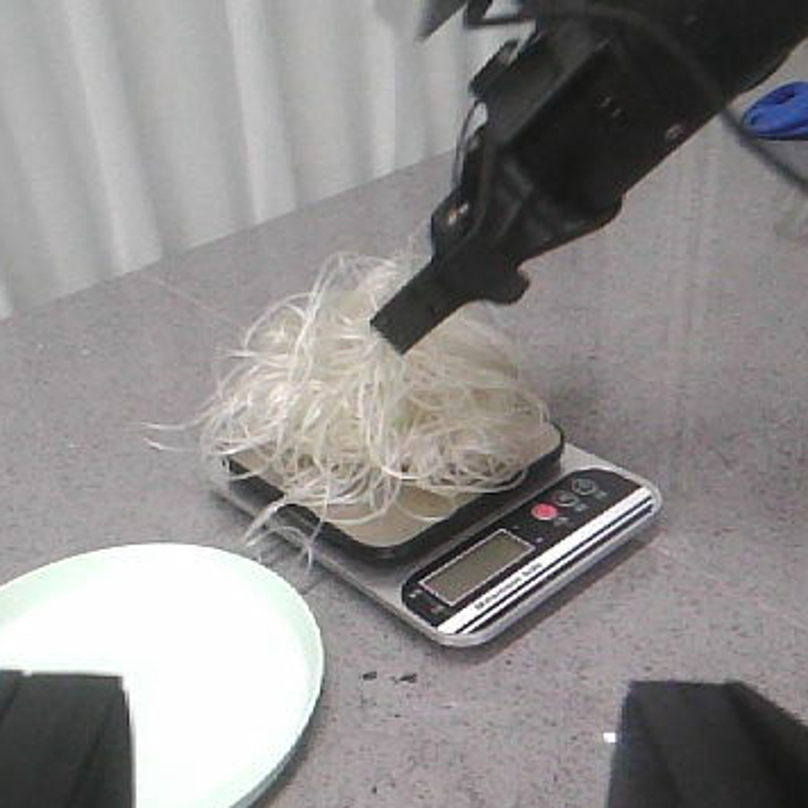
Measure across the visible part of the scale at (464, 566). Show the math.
Physical span ≈ 15.3 cm
Edge pixels: (353, 584), (658, 495)
Span in the image = √((658 − 353)² + (584 − 495)²) = 318 px
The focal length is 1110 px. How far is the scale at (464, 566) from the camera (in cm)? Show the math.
Depth = focal length × physical span / span in the image = 1110 × 15.3 / 318 = 53.4 cm
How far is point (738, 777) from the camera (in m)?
0.095
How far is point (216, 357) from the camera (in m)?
0.740
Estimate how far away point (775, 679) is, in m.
0.457
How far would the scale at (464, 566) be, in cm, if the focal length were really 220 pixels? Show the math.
Depth = focal length × physical span / span in the image = 220 × 15.3 / 318 = 10.6 cm
